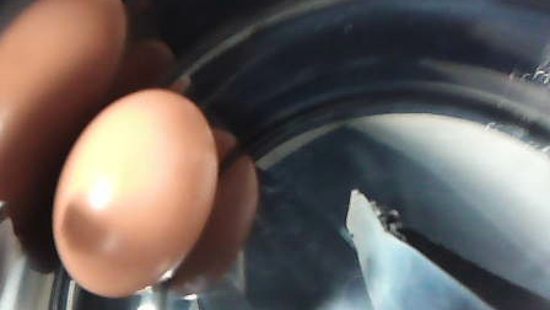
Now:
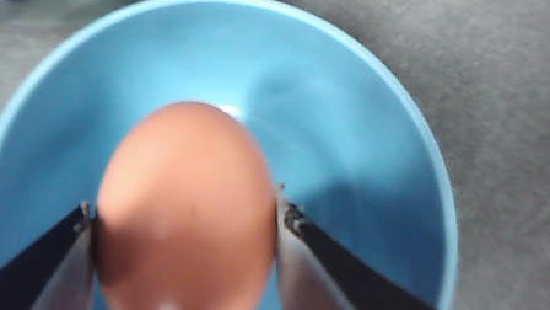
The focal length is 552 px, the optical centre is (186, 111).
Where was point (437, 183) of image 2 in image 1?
out of view
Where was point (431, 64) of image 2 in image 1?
out of view
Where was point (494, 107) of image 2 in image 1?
out of view
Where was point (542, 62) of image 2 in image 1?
out of view
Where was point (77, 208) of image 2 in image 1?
on the gripper
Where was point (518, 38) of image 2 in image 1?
out of view
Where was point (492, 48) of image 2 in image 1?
out of view
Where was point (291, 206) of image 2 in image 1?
on the gripper
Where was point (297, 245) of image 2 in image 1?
on the gripper
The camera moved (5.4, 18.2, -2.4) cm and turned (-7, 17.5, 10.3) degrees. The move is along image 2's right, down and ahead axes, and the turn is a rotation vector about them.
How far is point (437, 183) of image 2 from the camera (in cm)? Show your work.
In image 1: out of view, so can't triangulate
Estimated depth: about 13.1 cm
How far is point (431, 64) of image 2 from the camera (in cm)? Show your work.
In image 1: out of view, so can't triangulate
Estimated depth: about 19.3 cm
